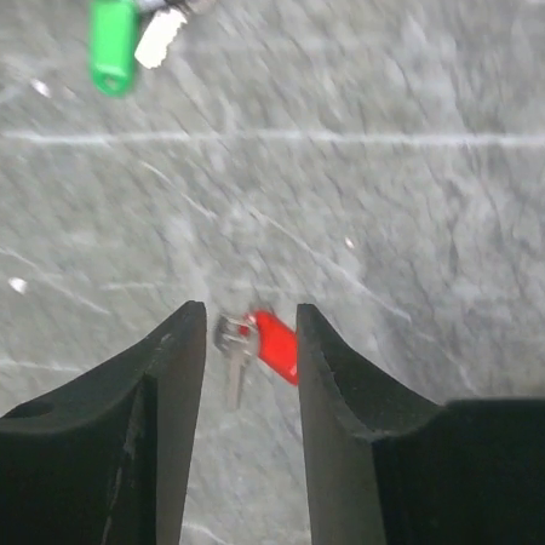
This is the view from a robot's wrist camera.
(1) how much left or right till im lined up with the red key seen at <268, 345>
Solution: right 0.6 centimetres
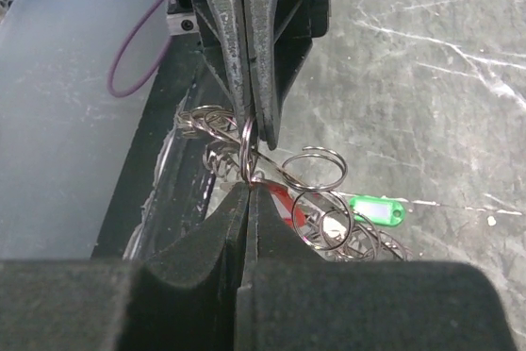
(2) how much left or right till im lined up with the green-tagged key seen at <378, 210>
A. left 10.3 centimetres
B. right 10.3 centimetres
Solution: B.
